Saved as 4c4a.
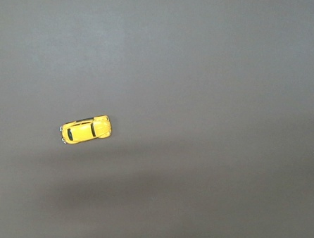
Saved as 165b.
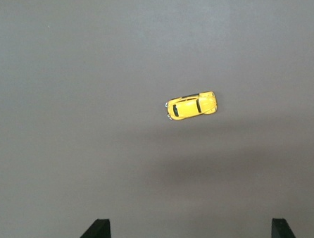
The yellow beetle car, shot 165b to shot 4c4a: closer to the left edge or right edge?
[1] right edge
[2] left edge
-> 2
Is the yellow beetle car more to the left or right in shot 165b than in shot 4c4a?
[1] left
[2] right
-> 2
